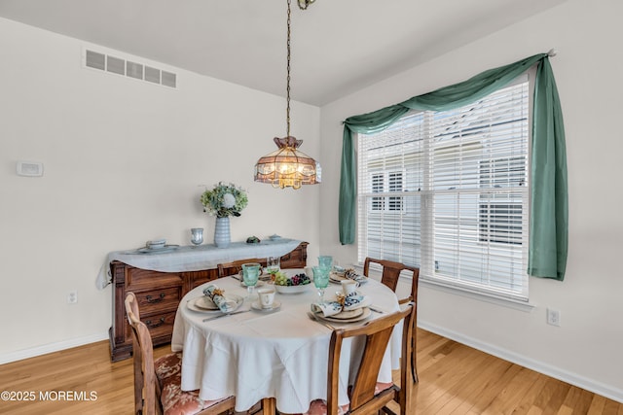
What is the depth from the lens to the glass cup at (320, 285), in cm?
169.0
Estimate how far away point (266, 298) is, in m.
1.537
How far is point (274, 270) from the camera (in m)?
2.086
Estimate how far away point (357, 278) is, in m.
2.146
